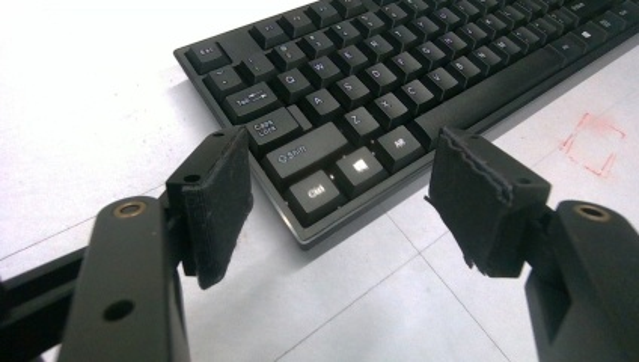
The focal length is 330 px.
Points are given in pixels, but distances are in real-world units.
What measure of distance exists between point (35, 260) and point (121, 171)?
48 millimetres

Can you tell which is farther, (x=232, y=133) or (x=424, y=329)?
(x=424, y=329)

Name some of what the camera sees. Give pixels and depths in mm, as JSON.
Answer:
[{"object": "keyboard", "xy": [377, 83], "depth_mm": 168}]

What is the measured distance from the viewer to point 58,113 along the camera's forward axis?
0.166 meters

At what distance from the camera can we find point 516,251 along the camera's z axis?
3.03 inches

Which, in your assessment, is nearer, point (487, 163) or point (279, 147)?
point (487, 163)

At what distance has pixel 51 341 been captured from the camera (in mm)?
62

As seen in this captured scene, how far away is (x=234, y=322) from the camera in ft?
0.407

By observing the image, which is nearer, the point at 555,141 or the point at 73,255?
the point at 73,255

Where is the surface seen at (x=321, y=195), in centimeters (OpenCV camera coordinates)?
(0.1, 0.6, 13.5)

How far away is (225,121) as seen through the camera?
0.152m

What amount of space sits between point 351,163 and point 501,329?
0.091 meters

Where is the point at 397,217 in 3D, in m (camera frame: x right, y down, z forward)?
(0.036, 0.017, 0.152)

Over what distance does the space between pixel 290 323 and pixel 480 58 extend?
0.173 m

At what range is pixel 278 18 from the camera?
19.1 centimetres

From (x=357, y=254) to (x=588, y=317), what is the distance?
95 millimetres

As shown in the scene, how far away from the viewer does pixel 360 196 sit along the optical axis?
141 millimetres

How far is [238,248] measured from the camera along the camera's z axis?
5.48 inches
